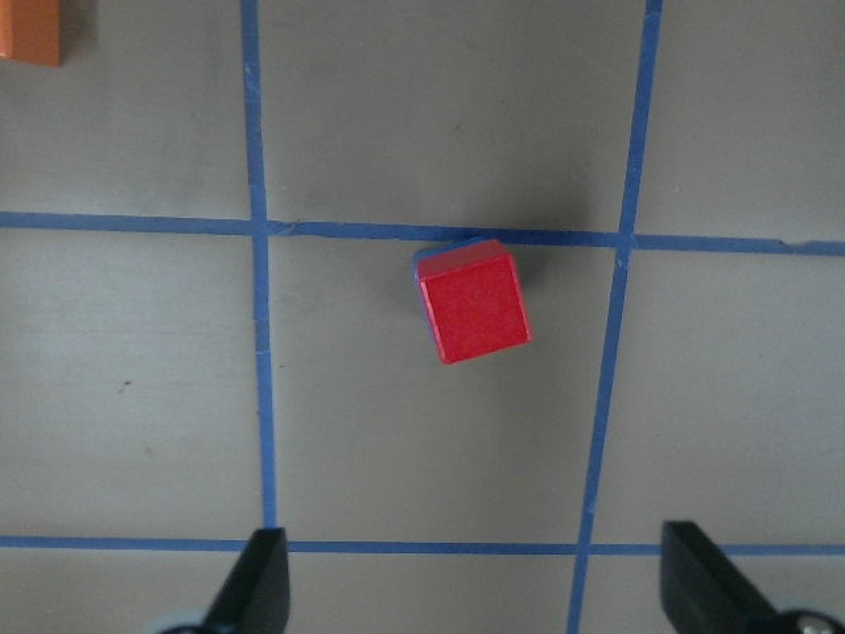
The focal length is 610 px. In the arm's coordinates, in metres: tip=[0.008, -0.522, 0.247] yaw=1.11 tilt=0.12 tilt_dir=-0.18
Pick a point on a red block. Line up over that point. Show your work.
Red block: at (468, 280)
Where the gripper would land: (437, 356)
Gap right in the image: about 0.016 m
Gap up in the image: about 0.039 m
Image right, in the arm's axes = (cos(yaw), sin(yaw)) = (cos(1.11), sin(1.11)) = (0.445, 0.896)
Image up, in the arm's axes = (-sin(yaw), cos(yaw)) = (-0.896, 0.445)
Move = gap right * image right + gap up * image up = 0.016 * (0.445, 0.896) + 0.039 * (-0.896, 0.445) = (-0.028, 0.032) m
Target = tip + move = (0.008, -0.522) + (-0.028, 0.032) = (-0.020, -0.490) m
Length of the move = sqrt((-0.028)^2 + 0.032^2) = 0.043 m
Lined up to begin with (within 0.02 m)? 0.043 >= 0.02, so no
